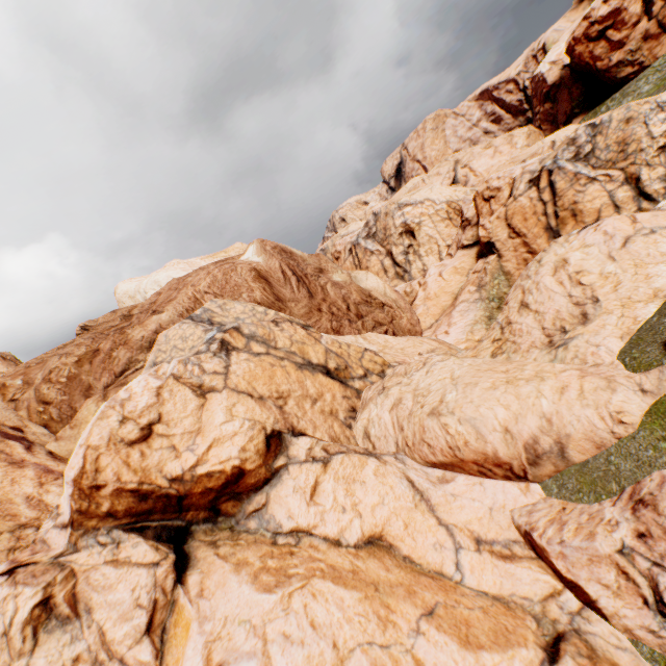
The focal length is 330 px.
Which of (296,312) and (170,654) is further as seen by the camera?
(296,312)

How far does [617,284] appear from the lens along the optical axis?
303 inches

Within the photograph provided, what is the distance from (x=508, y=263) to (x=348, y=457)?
22102 millimetres

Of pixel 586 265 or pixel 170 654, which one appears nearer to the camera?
pixel 170 654

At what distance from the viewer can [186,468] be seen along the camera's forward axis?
25.3ft

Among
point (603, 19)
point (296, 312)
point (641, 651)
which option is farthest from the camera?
point (603, 19)

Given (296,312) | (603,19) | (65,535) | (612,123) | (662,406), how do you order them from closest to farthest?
(662,406)
(65,535)
(296,312)
(612,123)
(603,19)

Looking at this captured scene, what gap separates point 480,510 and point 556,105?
242 ft

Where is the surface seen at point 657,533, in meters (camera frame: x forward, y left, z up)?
(4.62, -4.49, -2.78)

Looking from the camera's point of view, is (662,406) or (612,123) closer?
(662,406)

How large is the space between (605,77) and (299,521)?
70.1m

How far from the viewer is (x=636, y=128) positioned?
60.3ft

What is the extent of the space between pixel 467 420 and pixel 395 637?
3933mm

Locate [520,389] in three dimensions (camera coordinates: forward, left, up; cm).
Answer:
(698, -394, -119)

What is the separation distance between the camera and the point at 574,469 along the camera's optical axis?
6184 mm

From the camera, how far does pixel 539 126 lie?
6097cm

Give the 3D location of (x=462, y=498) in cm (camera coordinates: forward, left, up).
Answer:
(704, -274, -351)

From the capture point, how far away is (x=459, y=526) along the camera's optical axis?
264 inches

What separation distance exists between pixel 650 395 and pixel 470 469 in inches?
136

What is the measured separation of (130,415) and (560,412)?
941 centimetres

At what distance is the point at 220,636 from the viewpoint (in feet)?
18.2

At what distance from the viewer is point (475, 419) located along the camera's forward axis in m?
7.05

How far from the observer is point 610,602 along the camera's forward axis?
4855 millimetres
